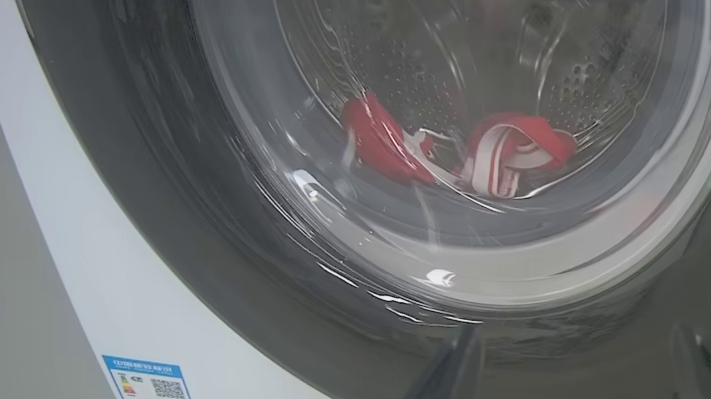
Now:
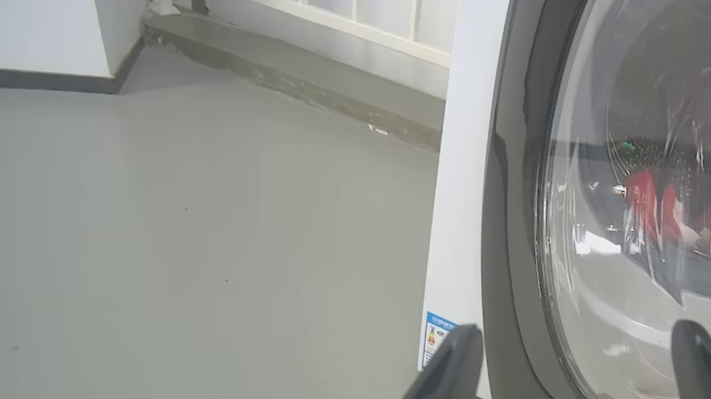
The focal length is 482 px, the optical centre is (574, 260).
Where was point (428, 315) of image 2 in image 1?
[107, 361]
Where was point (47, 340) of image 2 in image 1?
out of view
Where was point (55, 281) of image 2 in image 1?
out of view
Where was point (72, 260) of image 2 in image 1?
out of view
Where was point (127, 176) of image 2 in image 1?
out of view
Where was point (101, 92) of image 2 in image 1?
out of view
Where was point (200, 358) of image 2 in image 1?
out of view
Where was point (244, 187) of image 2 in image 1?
out of view
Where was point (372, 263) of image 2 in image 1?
[51, 294]
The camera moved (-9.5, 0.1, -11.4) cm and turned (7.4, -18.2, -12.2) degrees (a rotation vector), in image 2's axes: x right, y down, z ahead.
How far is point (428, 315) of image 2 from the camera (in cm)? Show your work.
In image 1: (107, 361)
Lens distortion: too large to triangulate
Depth by eye ≈ 63.7 cm
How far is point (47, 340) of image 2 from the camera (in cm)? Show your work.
In image 1: out of view, so can't triangulate
Depth by eye ≈ 60.9 cm
